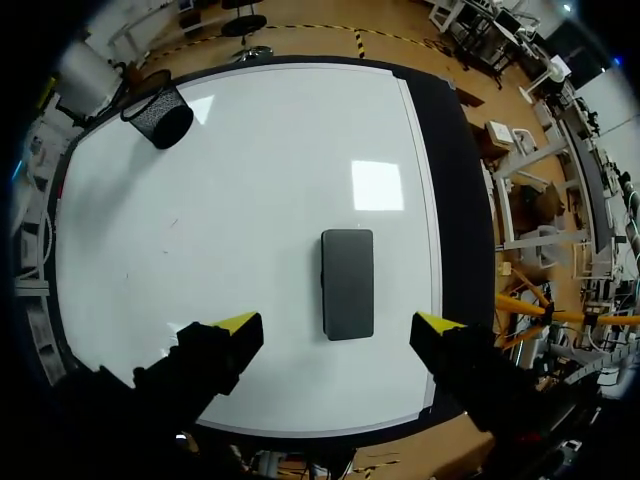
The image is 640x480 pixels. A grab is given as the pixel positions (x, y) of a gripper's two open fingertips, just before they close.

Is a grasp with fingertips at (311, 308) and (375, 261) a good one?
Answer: Yes

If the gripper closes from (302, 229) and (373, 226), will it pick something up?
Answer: No

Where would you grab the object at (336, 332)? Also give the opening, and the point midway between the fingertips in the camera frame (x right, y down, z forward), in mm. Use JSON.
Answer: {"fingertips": [[305, 282], [378, 280]], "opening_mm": 79, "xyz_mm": [12, 44, 218]}

